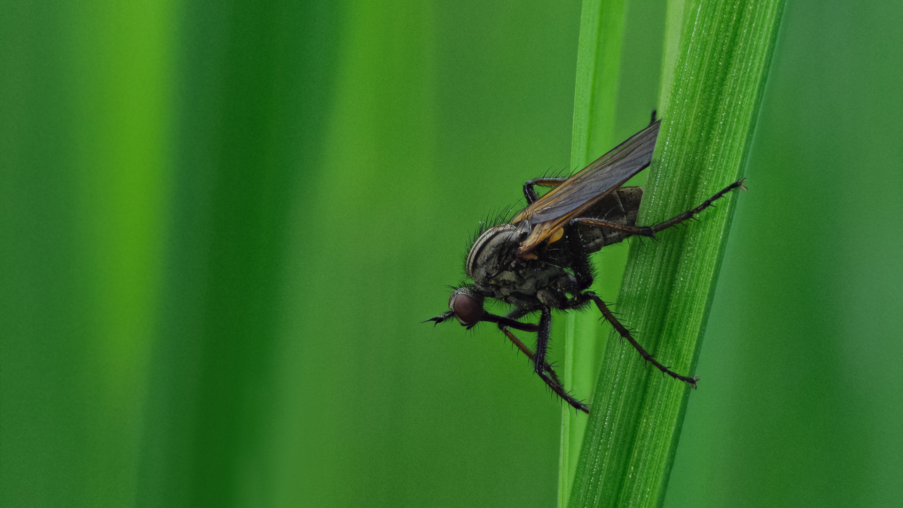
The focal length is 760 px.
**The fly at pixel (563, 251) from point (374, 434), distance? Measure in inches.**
That's roughly 0.4 inches.

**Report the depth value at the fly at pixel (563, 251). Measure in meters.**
About 0.028 meters from the camera.

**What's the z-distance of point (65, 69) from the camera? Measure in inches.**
About 0.7 inches.

